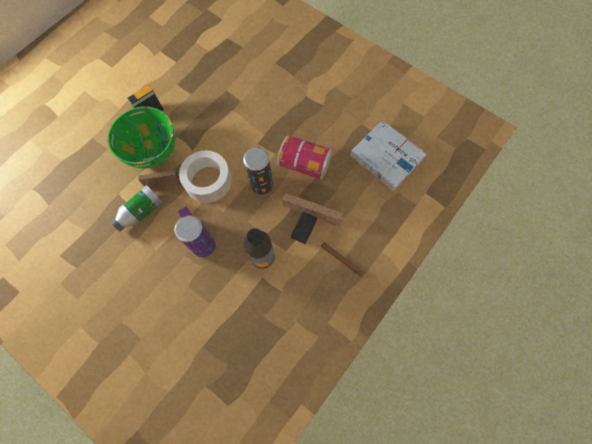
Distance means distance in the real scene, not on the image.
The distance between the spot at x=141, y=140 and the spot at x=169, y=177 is 0.16 metres.
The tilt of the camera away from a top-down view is 19 deg.
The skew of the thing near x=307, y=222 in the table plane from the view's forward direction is 28 deg.
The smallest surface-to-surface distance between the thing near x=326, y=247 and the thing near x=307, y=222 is 0.03 metres.
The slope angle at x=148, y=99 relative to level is 89 deg.
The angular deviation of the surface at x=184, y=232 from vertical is 89 deg.
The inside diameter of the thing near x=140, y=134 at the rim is 0.14 metres.
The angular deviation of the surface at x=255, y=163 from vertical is 87 deg.
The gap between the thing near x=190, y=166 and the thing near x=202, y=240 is 0.08 metres.
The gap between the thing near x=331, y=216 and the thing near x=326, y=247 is 0.05 metres.
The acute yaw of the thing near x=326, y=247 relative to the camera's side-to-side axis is 39 deg.
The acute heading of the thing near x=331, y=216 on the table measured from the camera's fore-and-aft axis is 67 deg.
